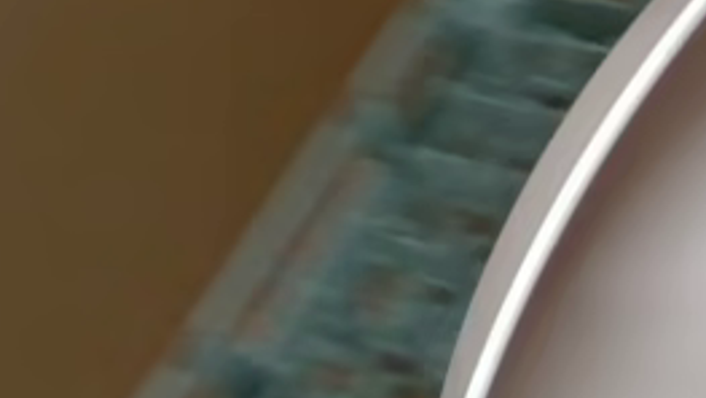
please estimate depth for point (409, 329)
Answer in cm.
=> About 55.8 centimeters.
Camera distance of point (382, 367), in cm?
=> About 55.6 centimeters.
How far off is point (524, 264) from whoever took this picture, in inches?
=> About 3.3 inches.
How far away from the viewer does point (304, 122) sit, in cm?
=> About 71.7 centimeters.
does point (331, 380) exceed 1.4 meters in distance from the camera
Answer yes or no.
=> No.
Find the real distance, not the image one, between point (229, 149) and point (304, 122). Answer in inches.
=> About 2.9 inches.
